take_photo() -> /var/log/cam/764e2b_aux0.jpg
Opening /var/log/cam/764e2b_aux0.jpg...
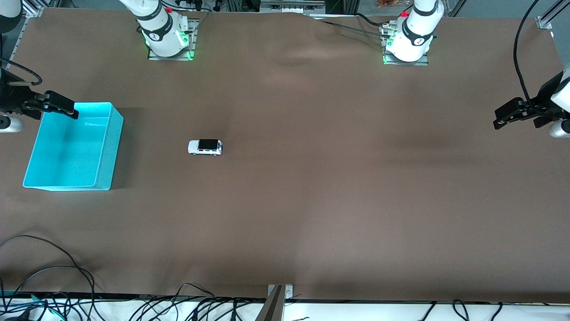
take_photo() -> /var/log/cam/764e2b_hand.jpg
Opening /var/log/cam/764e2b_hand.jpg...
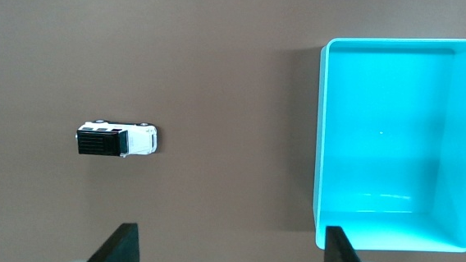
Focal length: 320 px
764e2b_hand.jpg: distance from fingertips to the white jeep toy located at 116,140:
417mm
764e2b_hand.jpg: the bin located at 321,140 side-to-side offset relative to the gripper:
right: 113mm
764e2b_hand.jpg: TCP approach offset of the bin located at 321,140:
316mm
